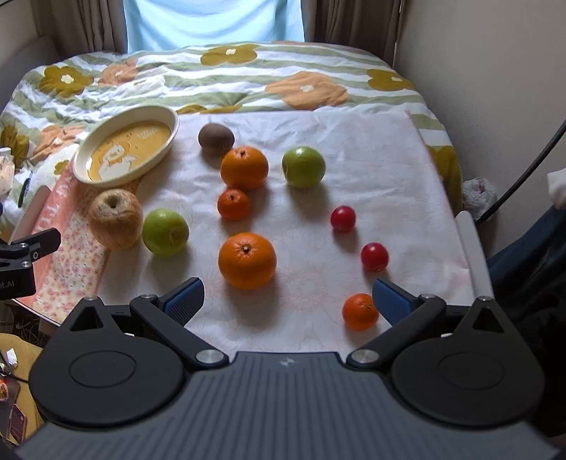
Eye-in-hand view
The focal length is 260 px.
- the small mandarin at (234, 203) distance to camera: 11.6 in
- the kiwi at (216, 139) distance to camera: 14.1 in
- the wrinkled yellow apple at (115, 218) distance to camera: 9.5 in
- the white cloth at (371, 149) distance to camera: 15.6 in
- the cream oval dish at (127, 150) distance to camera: 14.8 in
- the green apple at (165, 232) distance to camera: 9.9 in
